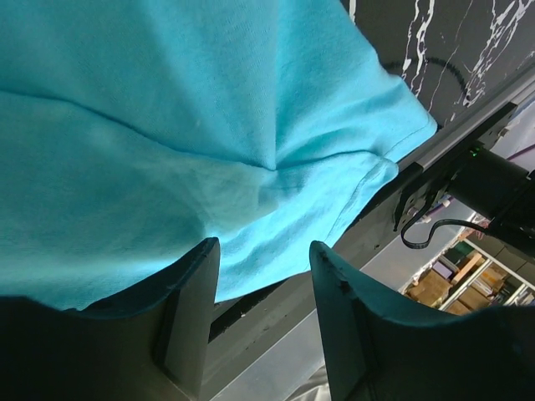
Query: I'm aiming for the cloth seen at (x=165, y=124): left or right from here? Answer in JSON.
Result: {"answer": "left"}
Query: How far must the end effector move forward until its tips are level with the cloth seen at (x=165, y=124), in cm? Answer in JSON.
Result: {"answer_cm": 0.7}
